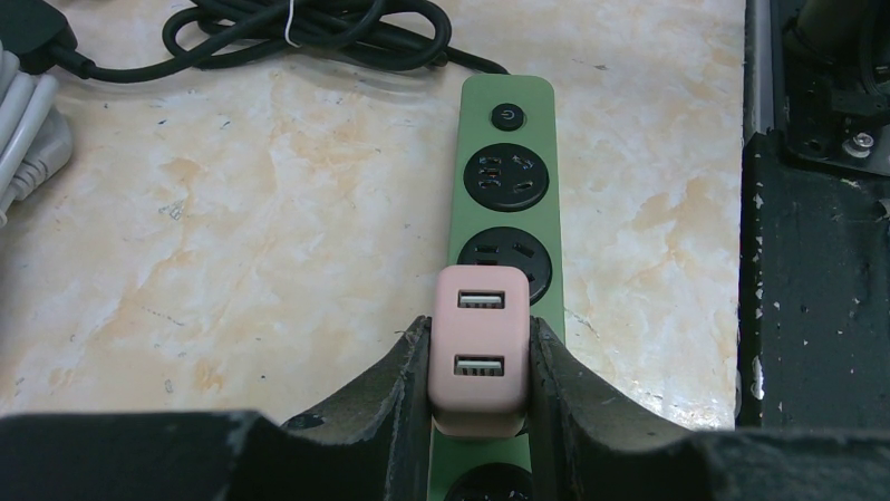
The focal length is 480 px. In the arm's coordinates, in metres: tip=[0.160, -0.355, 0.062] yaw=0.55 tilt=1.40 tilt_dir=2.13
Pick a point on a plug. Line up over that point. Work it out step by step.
Plug: at (477, 379)
Where the gripper would land: (480, 330)
Offset right in the image ≈ 0.000 m
Offset up in the image ≈ -0.023 m
Image right, in the arm's axes = (cos(yaw), sin(yaw)) = (cos(0.55), sin(0.55)) = (0.853, 0.523)
Image up, in the arm's axes = (-sin(yaw), cos(yaw)) = (-0.523, 0.853)
Move = offset right × image right + offset up × image up = 0.000 × (0.853, 0.523) + (-0.023) × (-0.523, 0.853) = (0.012, -0.020) m
Goal = tip + move = (0.160, -0.355) + (0.012, -0.020) = (0.172, -0.375) m
Distance to move = √(0.012² + (-0.020)²) = 0.023 m
Lined up before the move (within 0.02 m)? 0.023 ≥ 0.02, so no
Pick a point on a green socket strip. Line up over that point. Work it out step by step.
Green socket strip: at (491, 89)
Where the gripper would land: (480, 330)
Offset right in the image ≈ 0.004 m
Offset up in the image ≈ 0.135 m
Image right, in the arm's axes = (cos(yaw), sin(yaw)) = (cos(0.55), sin(0.55)) = (0.853, 0.523)
Image up, in the arm's axes = (-sin(yaw), cos(yaw)) = (-0.523, 0.853)
Move = offset right × image right + offset up × image up = 0.004 × (0.853, 0.523) + 0.135 × (-0.523, 0.853) = (-0.067, 0.117) m
Goal = tip + move = (0.160, -0.355) + (-0.067, 0.117) = (0.093, -0.238) m
Distance to move = √((-0.067)² + 0.117²) = 0.135 m
Lined up before the move (within 0.02 m)? 0.135 ≥ 0.02, so no
